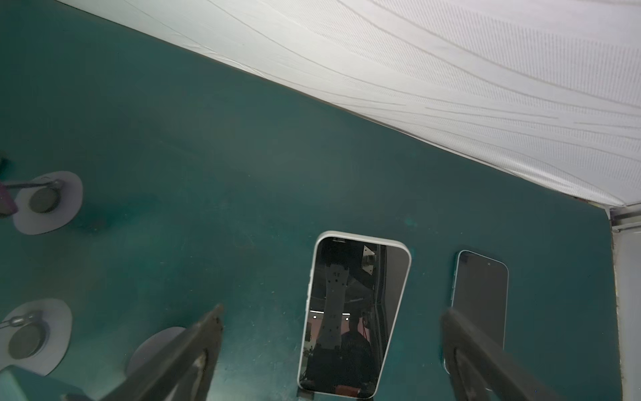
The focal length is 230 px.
The sideways direction that takes the gripper away from the white phone seen at (357, 312) is left.
the depth move for the white phone seen at (357, 312) to reach the flat phone seen at (480, 298), relative to the camera, is farther
From the flat phone seen at (480, 298), the jaws are off to the left as seen in the photo.
